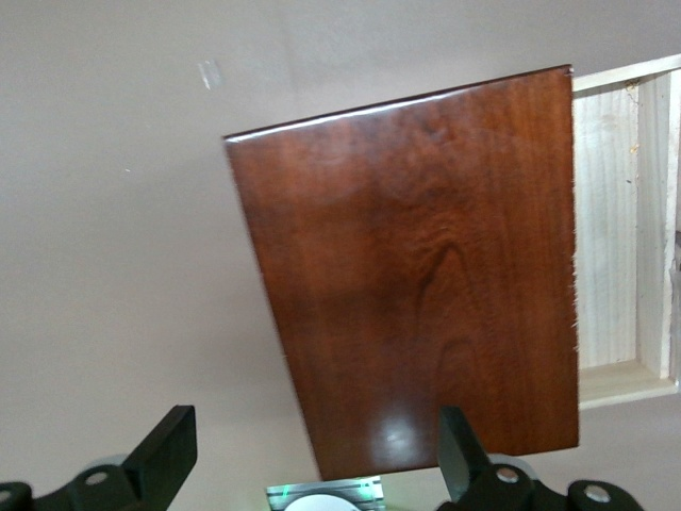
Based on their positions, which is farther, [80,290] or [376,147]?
[80,290]

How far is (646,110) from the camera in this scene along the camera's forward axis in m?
0.369

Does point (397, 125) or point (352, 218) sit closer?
point (397, 125)

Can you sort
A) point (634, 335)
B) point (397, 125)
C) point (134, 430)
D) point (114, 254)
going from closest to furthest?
point (397, 125)
point (634, 335)
point (114, 254)
point (134, 430)

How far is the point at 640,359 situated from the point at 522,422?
0.183m

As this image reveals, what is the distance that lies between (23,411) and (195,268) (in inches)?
15.63

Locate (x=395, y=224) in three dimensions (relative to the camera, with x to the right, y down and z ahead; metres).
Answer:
(0.041, -0.028, 0.327)

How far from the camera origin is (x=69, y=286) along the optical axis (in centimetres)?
58.6

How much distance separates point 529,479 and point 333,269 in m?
0.249

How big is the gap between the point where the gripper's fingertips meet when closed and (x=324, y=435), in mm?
258

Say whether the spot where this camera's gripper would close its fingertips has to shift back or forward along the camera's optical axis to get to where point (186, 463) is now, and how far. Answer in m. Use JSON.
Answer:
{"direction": "back", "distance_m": 0.022}

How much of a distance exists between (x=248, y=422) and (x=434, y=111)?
0.554 m

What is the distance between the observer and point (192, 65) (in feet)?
1.597

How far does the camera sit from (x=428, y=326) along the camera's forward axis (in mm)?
356

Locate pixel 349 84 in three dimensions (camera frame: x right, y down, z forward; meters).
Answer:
(0.007, -0.208, 0.488)

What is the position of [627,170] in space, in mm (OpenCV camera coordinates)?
(275, -87, 397)

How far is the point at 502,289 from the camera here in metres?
0.343

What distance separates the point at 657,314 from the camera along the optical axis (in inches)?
16.48

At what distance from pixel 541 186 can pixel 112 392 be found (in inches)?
26.18

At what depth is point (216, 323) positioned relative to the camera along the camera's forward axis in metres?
0.597

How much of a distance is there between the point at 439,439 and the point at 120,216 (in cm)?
53.9

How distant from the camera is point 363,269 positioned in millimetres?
340

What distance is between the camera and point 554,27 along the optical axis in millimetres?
461

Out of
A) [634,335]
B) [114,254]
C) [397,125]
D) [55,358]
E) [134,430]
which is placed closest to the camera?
[397,125]

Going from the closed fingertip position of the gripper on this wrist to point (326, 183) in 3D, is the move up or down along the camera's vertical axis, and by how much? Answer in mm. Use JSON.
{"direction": "up", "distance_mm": 121}

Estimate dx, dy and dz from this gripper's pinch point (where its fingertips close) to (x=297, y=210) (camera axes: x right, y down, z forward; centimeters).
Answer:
(-2.6, -10.2, 16.2)

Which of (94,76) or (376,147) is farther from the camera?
(94,76)
